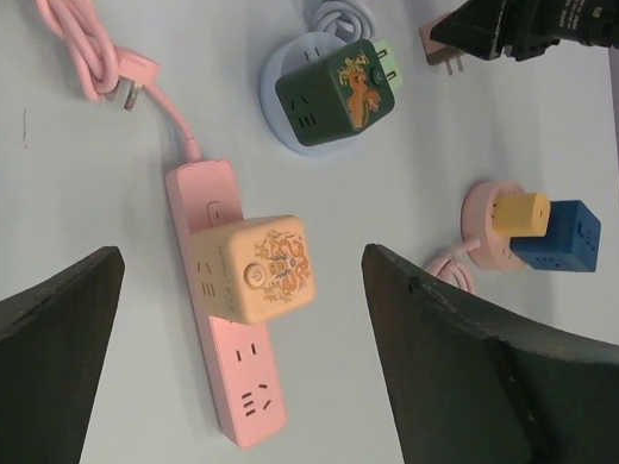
If the picture were mirrored vertically, on which side of the yellow cube adapter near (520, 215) would the dark green cube near (335, 96) show up, right or left?
left
Would a person facing the camera see the blue cube near (568, 249) to the left of the pink power strip?
yes
To set a block down between the dark green cube near (335, 96) and the blue cube near (568, 249) in the image, which side of the dark green cube near (335, 96) should it go on, right or left?
right
Is the yellow cube adapter more or less of a hazard to an arm working on the right side of the view than to one on the left?
more
